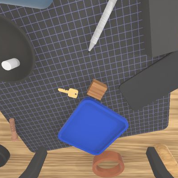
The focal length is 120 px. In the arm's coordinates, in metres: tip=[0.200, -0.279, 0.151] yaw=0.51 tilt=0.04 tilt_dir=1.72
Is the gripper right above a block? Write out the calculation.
Block: pixel (96, 89)
Where the gripper would land: (96, 88)
Gap right in the picture ≈ 0.001 m
Gap up in the picture ≈ -0.002 m
Picture right, in the arm's axes = (cos(yaw), sin(yaw)) = (cos(0.51), sin(0.51)) = (0.873, 0.488)
Picture up, in the arm's axes = (-sin(yaw), cos(yaw)) = (-0.488, 0.873)
Move = gap right · picture right + gap up · picture up = 0.001 · (0.873, 0.488) + (-0.002) · (-0.488, 0.873) = (0.002, -0.001) m
Goal = tip + move = (0.200, -0.279) + (0.002, -0.001) = (0.202, -0.280) m
Distance to move = √(0.002² + (-0.001)²) = 0.002 m
Lined up (within 0.02 m)? 0.002 < 0.02, so yes
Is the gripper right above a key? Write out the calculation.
Key: pixel (70, 92)
Where the gripper would land: (96, 88)
Gap right in the picture ≈ -0.055 m
Gap up in the picture ≈ -0.016 m
Picture right, in the arm's axes = (cos(yaw), sin(yaw)) = (cos(0.51), sin(0.51)) = (0.873, 0.488)
Picture up, in the arm's axes = (-sin(yaw), cos(yaw)) = (-0.488, 0.873)
Move = gap right · picture right + gap up · picture up = -0.055 · (0.873, 0.488) + (-0.016) · (-0.488, 0.873) = (-0.040, -0.041) m
Goal = tip + move = (0.200, -0.279) + (-0.040, -0.041) = (0.160, -0.320) m
Distance to move = √((-0.040)² + (-0.041)²) = 0.057 m
Lined up (within 0.02 m)? 0.057 ≥ 0.02, so no
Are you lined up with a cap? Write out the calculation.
Cap: pixel (10, 64)
Where the gripper would land: (96, 88)
Gap right in the picture ≈ -0.142 m
Gap up in the picture ≈ 0.047 m
Picture right, in the arm's axes = (cos(yaw), sin(yaw)) = (cos(0.51), sin(0.51)) = (0.873, 0.488)
Picture up, in the arm's axes = (-sin(yaw), cos(yaw)) = (-0.488, 0.873)
Move = gap right · picture right + gap up · picture up = -0.142 · (0.873, 0.488) + 0.047 · (-0.488, 0.873) = (-0.147, -0.028) m
Goal = tip + move = (0.200, -0.279) + (-0.147, -0.028) = (0.053, -0.307) m
Distance to move = √((-0.147)² + (-0.028)²) = 0.150 m
Lined up (within 0.02 m)? 0.150 ≥ 0.02, so no
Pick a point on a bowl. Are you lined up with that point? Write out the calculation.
Bowl: pixel (2, 47)
Where the gripper would land: (96, 88)
Gap right in the picture ≈ -0.165 m
Gap up in the picture ≈ 0.070 m
Picture right, in the arm's axes = (cos(yaw), sin(yaw)) = (cos(0.51), sin(0.51)) = (0.873, 0.488)
Picture up, in the arm's axes = (-sin(yaw), cos(yaw)) = (-0.488, 0.873)
Move = gap right · picture right + gap up · picture up = -0.165 · (0.873, 0.488) + 0.070 · (-0.488, 0.873) = (-0.178, -0.019) m
Goal = tip + move = (0.200, -0.279) + (-0.178, -0.019) = (0.022, -0.298) m
Distance to move = √((-0.178)² + (-0.019)²) = 0.179 m
Lined up (within 0.02 m)? 0.179 ≥ 0.02, so no
